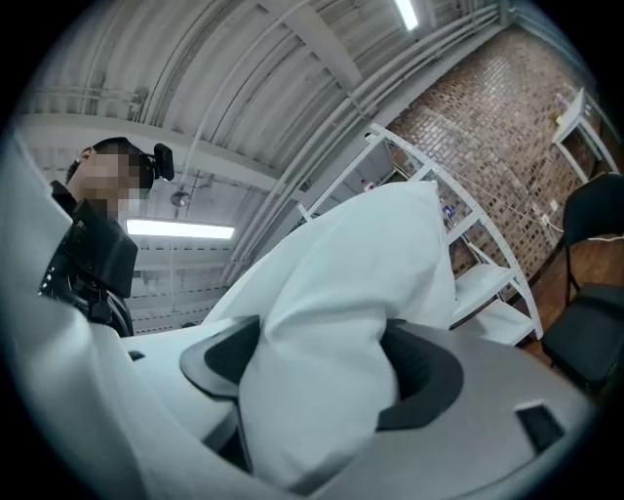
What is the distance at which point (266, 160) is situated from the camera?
1.818 meters

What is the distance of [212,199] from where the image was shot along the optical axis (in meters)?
1.822

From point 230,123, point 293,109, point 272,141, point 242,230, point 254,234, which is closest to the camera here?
point 230,123

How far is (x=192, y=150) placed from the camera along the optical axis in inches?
36.45

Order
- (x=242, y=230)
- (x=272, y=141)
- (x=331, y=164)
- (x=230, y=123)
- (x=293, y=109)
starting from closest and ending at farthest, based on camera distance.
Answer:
(x=230, y=123) → (x=293, y=109) → (x=272, y=141) → (x=331, y=164) → (x=242, y=230)

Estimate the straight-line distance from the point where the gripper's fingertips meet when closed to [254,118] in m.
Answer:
1.995

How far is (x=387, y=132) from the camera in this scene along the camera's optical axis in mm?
890

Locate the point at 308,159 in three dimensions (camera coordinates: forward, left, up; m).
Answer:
(1.776, 0.069, 1.133)

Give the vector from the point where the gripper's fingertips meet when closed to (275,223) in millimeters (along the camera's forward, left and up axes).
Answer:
(2413, 669, 448)

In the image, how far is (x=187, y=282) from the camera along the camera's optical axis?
256.9 cm

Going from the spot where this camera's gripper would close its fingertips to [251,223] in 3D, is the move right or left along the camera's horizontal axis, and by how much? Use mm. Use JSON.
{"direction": "left", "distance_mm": 949}

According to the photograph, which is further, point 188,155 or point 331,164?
point 331,164

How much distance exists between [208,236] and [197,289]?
3034 millimetres

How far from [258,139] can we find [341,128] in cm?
101.3

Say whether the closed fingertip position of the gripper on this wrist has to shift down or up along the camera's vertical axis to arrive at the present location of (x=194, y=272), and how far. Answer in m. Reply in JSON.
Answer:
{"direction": "down", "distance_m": 0.570}

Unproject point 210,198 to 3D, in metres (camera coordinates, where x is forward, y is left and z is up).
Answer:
(1.794, 1.484, 0.670)

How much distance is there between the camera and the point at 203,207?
1.832m

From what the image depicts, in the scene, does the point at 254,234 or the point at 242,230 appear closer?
the point at 254,234

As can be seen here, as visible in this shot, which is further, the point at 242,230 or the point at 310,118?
the point at 242,230

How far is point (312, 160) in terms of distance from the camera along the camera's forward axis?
1.694 meters

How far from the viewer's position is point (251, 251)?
2626mm

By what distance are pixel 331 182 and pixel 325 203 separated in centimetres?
81.4

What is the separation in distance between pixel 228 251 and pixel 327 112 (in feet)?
9.990

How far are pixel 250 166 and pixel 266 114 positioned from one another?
0.640 meters

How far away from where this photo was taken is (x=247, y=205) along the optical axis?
2283mm

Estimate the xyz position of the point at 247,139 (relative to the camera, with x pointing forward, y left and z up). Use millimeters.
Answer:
(1438, 796, 1270)

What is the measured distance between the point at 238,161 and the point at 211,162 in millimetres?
316
